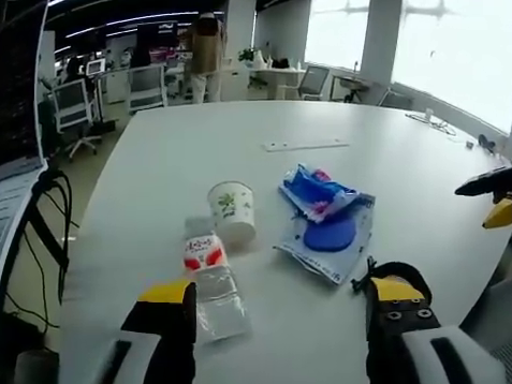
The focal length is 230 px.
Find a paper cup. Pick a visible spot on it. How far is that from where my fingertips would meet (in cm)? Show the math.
Where the fingertips would meet: pixel (277, 271), depth ≈ 12.4 cm
Paper cup: pixel (230, 197), depth ≈ 31.5 cm
Ahead = object depth - fingertip depth = 31.5 - 12.4 = 19.1 cm
Right of the fingertips ≈ -7.0 cm
Down from the fingertips ≈ -3.1 cm
Distance = sqrt(ahead^2 + right^2 + down^2) = sqrt(19.1^2 + (-7.0)^2 + (-3.1)^2) = 20.6 cm
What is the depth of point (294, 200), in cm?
40.4
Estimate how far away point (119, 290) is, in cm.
21.5
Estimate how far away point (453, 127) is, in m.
1.495
